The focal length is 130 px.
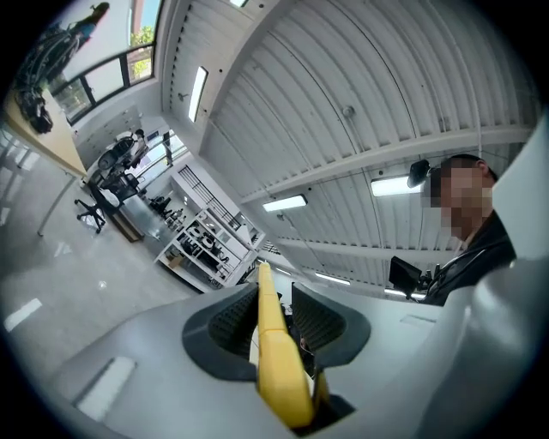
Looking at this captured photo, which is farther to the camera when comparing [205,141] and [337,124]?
[205,141]

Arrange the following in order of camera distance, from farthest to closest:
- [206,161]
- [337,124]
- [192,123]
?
[206,161], [192,123], [337,124]

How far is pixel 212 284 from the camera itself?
139.98 inches

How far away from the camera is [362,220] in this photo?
205.1cm

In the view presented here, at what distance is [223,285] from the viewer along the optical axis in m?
3.276

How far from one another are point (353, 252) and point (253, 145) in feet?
9.911

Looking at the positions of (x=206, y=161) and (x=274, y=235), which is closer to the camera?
(x=206, y=161)

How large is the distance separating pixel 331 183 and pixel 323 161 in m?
0.378

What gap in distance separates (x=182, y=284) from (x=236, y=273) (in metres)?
1.573

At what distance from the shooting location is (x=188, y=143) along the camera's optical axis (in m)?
3.010

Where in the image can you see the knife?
[275, 351]

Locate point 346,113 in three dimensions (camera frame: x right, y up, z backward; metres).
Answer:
(0.774, 1.129, -1.044)

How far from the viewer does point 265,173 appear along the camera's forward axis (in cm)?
266.2

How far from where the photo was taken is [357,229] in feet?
7.433

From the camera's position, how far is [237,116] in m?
1.863

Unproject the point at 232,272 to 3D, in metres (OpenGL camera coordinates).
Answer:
(-1.289, -1.658, -3.783)

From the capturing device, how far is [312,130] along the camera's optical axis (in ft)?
4.786

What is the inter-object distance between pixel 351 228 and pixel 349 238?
1.147 ft
